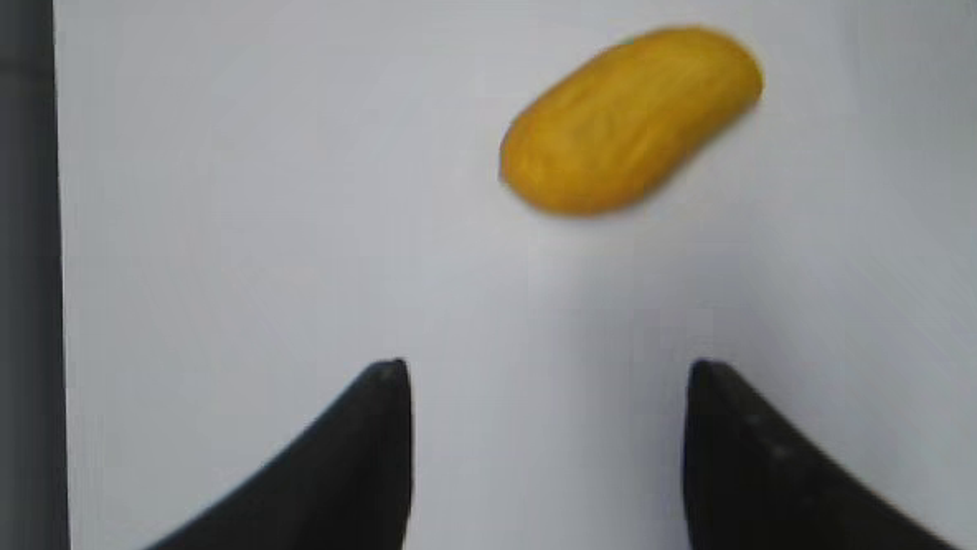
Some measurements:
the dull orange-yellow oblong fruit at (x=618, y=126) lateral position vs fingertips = Right by 30mm.
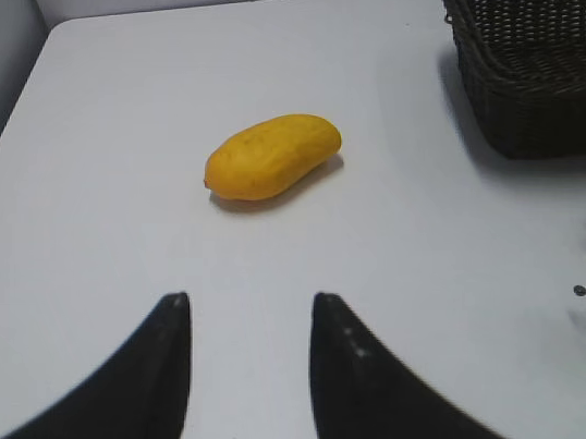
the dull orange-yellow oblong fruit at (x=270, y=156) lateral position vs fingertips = Right by 21mm.
